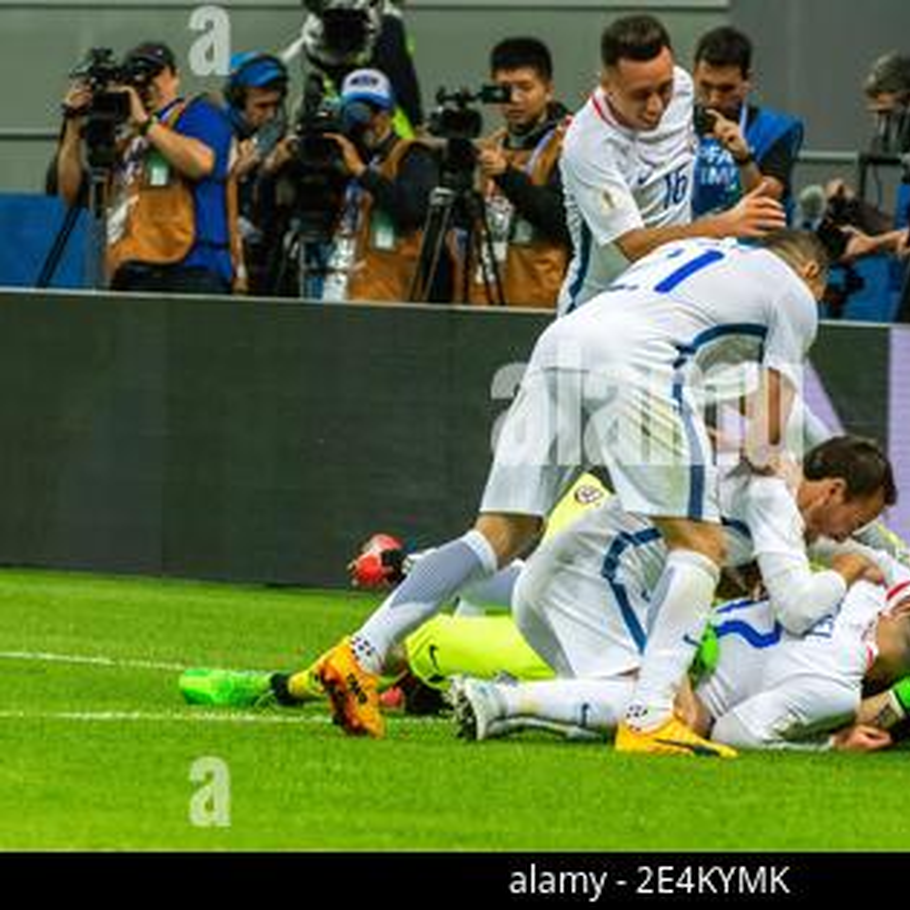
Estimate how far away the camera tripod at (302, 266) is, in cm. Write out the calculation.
Opposite edges: (302, 225), (302, 298)
Actual span ≈ 36.2 cm
Apparent span = 298 - 225 = 73 px
Focal length ≈ 3680 px
Distance = focal length * actual span / apparent span = 3680 * 36.2 / 73 = 1824.9 cm
